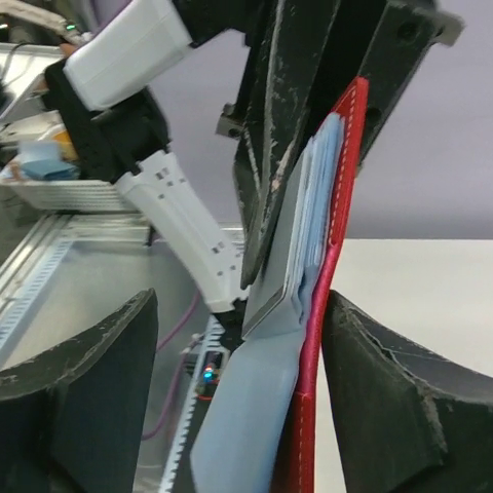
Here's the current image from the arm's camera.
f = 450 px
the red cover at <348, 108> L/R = right
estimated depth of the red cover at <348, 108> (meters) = 0.142
